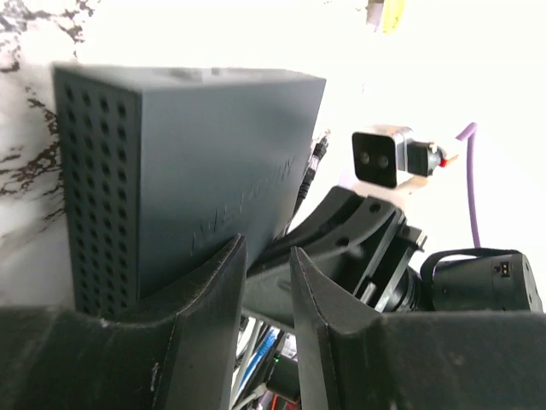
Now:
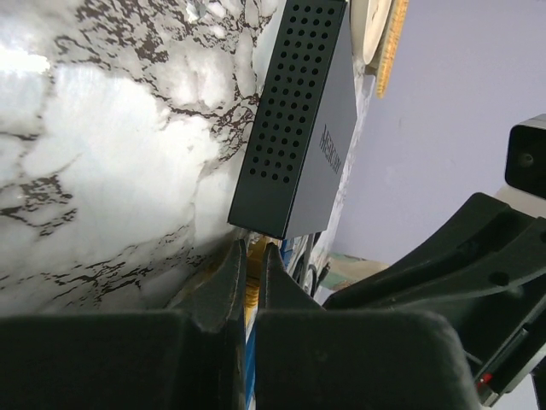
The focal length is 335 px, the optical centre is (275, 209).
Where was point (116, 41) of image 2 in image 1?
out of view
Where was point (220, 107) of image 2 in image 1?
[11, 156]
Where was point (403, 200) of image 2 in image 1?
hidden
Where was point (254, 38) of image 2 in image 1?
[74, 29]
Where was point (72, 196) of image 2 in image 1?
out of view
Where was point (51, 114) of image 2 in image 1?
out of view
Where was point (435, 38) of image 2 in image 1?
out of view
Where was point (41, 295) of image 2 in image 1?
out of view
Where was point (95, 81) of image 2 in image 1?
out of view
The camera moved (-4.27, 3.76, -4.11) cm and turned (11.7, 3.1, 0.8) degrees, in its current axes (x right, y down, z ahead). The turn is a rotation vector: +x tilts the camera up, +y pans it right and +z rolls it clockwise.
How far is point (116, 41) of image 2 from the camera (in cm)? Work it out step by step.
Same point in image 1: out of view, so can't triangulate
Estimated depth ≈ 6.5 cm
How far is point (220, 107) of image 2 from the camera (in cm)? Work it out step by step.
Same point in image 1: (11, 156)
Lens distortion: small
Without the rotation = (11, 156) rotated by (-11.7, -3.1, -0.8) degrees = (-17, 228)
Parallax in x = -17 - 220 = -237 px
Pixels from centre = -17 - 275 = -292 px
Depth = (focal length × move right - pixels from centre × move ahead) / parallax = (335 × (-4.27) - (-292) × (-4.11)) / (-237) = (-1430.45 - 1200.12) / (-237) = -2630.57 / (-237) = 11.1 cm
